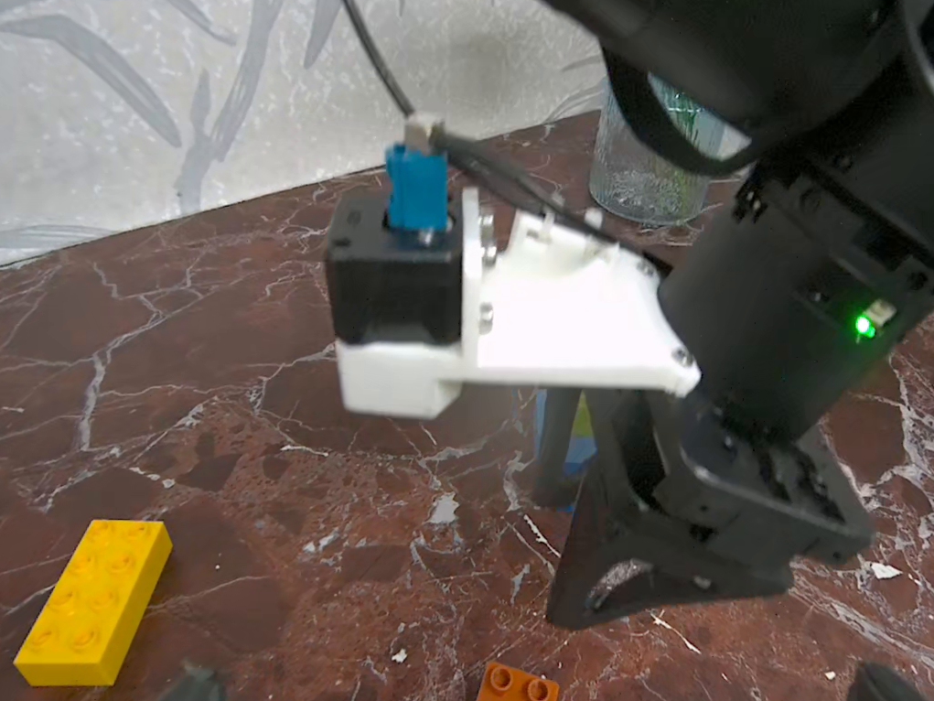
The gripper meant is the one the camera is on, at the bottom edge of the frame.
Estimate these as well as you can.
Would a 2.4 inches advance of the TCP along its approach vector fall short of the yellow brick seen at (85, 629)? Return JSON.
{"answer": true}
Does the yellow brick seen at (85, 629) lie on the left-hand or right-hand side of the gripper? Return JSON.
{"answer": "left"}
